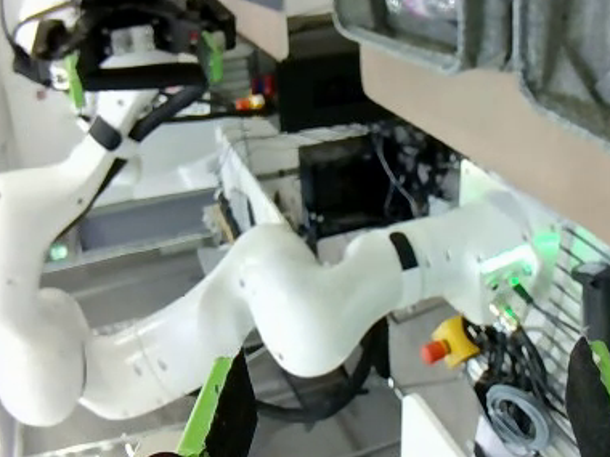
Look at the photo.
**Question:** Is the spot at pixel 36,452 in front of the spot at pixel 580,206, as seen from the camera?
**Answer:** Nope.

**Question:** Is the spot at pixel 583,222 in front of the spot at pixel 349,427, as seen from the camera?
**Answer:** Yep.

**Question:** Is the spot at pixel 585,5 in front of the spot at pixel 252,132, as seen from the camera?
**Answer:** Yep.

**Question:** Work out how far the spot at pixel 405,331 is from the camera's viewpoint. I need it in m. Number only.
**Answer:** 2.51

